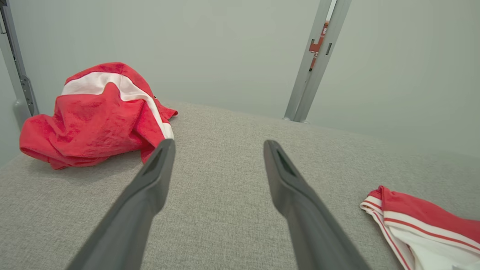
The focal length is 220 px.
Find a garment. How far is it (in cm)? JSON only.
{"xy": [109, 120], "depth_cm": 24.7}
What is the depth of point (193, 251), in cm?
20.0
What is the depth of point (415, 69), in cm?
65.3
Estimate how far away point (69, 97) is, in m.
0.27
